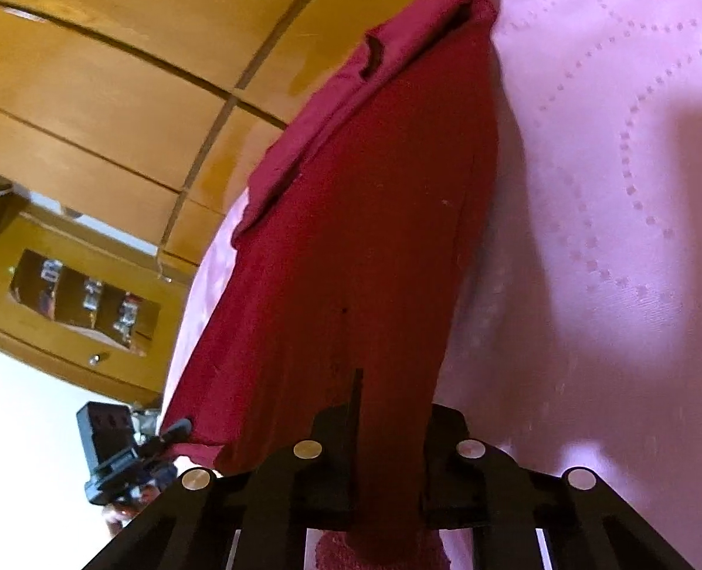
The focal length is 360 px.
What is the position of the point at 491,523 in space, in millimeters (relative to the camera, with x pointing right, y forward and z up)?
(26, 54, -46)

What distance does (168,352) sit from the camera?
2312 mm

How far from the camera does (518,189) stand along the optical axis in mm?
146

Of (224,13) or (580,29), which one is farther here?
(224,13)

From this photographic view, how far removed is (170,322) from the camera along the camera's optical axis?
2361 millimetres

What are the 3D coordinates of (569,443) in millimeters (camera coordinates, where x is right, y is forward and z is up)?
(67, 90, -50)

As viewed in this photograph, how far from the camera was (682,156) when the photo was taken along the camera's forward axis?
0.08m

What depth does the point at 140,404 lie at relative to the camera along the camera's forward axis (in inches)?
82.10

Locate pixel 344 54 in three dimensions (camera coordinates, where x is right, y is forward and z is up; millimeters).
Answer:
(-21, 535, 398)

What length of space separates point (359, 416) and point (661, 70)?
0.19 metres

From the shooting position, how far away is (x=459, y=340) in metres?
0.14

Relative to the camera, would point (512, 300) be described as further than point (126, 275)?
No

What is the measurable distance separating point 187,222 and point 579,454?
1135mm

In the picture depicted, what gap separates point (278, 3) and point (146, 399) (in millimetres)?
2462

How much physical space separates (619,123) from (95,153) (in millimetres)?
1095

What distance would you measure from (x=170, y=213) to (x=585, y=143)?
3.636ft

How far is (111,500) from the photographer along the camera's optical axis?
0.29 meters

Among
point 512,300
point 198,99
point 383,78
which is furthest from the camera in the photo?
point 198,99

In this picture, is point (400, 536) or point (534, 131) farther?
point (534, 131)

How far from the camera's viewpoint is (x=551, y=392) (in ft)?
0.34

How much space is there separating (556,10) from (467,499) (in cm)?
26.9

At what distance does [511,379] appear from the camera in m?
0.12

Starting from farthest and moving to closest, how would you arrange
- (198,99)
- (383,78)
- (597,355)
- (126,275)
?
(126,275)
(198,99)
(383,78)
(597,355)
